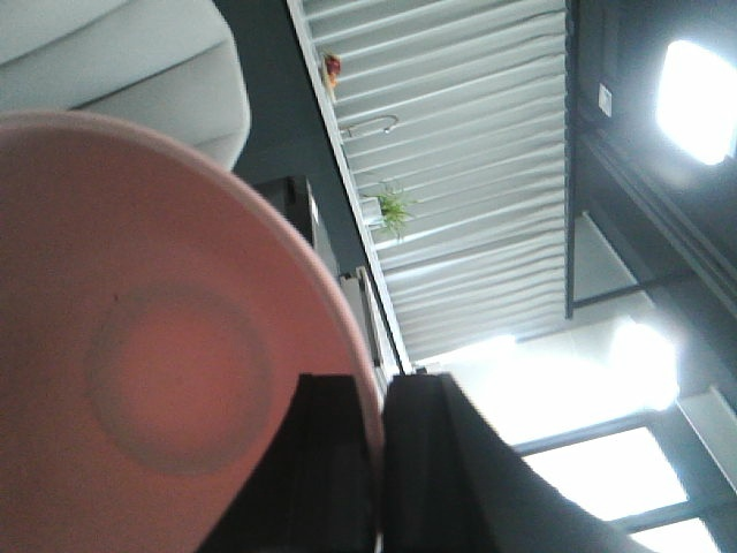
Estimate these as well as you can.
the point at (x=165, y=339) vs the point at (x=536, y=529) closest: The point at (x=536, y=529)
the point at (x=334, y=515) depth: 7.9 centimeters
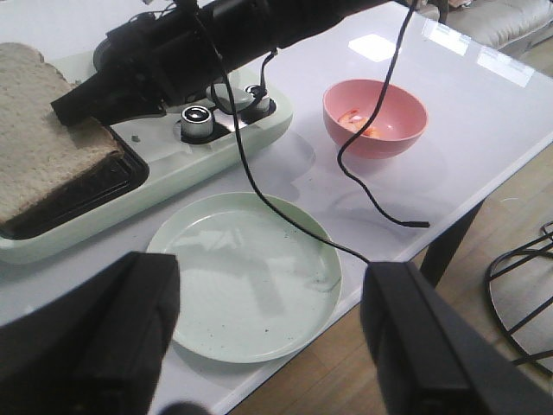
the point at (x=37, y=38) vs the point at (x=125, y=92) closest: The point at (x=125, y=92)
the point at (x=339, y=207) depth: 49.3 centimeters
